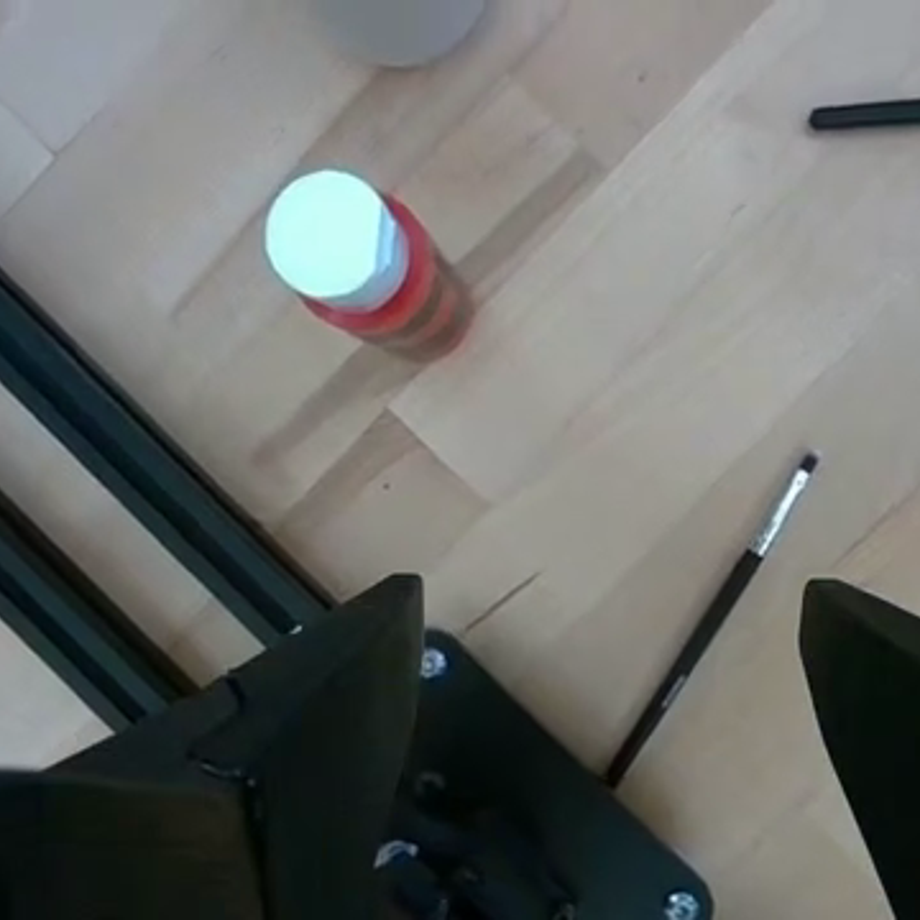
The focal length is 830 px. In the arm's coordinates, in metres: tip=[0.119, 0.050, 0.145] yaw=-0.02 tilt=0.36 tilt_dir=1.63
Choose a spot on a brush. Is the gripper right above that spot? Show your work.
Brush: pixel (719, 614)
Spot straight below the gripper: (583, 533)
Error right in the image ≈ 0.044 m
Error up in the image ≈ -0.026 m
Image right, in the arm's axes = (cos(yaw), sin(yaw)) = (cos(-0.02), sin(-0.02)) = (1.000, -0.020)
Image up, in the arm's axes = (-sin(yaw), cos(yaw)) = (0.020, 1.000)
Move = error right · image right + error up · image up = 0.044 · (1.000, -0.020) + (-0.026) · (0.020, 1.000) = (0.043, -0.027) m
Goal = tip + move = (0.119, 0.050) + (0.043, -0.027) = (0.162, 0.023) m
Length of the move = √(0.043² + (-0.027)²) = 0.051 m
Lined up (within 0.02 m)? 0.051 ≥ 0.02, so no
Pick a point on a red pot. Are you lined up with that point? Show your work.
Red pot: pixel (336, 244)
Spot straight below the gripper: (583, 533)
Error right in the image ≈ -0.054 m
Error up in the image ≈ 0.068 m
Image right, in the arm's axes = (cos(yaw), sin(yaw)) = (cos(-0.02), sin(-0.02)) = (1.000, -0.020)
Image up, in the arm's axes = (-sin(yaw), cos(yaw)) = (0.020, 1.000)
Move = error right · image right + error up · image up = -0.054 · (1.000, -0.020) + 0.068 · (0.020, 1.000) = (-0.053, 0.069) m
Goal = tip + move = (0.119, 0.050) + (-0.053, 0.069) = (0.066, 0.119) m
Length of the move = √((-0.053)² + 0.069²) = 0.087 m
Lined up (within 0.02 m)? 0.087 ≥ 0.02, so no
